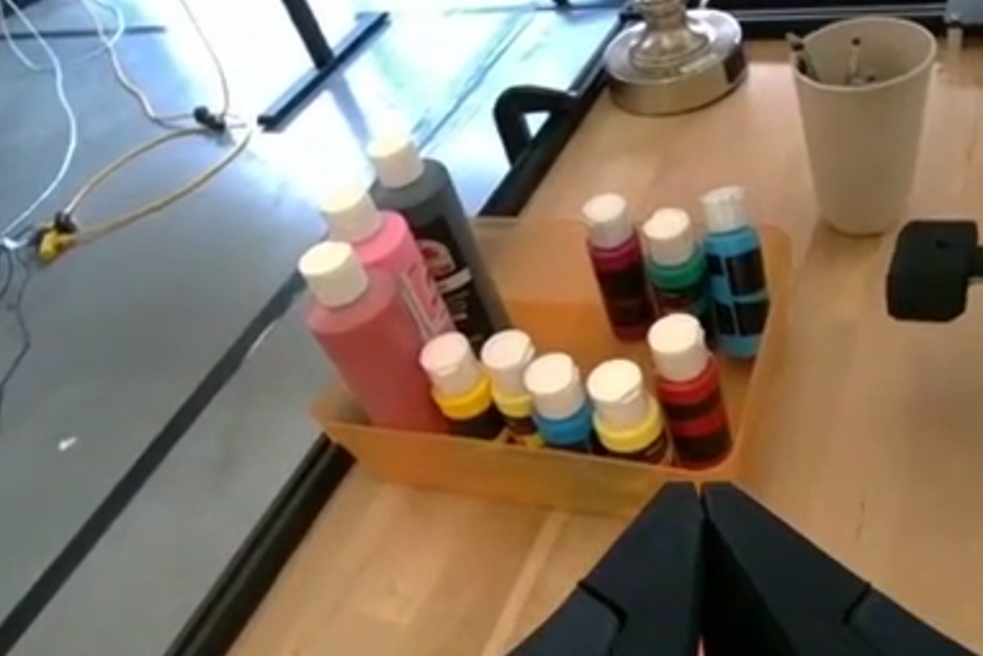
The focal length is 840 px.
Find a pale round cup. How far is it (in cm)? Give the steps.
Location: (863, 124)
Edge pixels: (862, 16), (878, 232)
Span in the image = √((878 − 862)² + (232 − 16)²) = 217 px
Actual span ≈ 13.9 cm
Depth = focal length × actual span / span in the image = 840 × 13.9 / 217 = 53.8 cm
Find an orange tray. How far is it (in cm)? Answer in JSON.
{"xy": [518, 461], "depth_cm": 43.7}
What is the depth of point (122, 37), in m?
3.642
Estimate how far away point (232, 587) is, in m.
0.472
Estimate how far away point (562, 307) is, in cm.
59.7
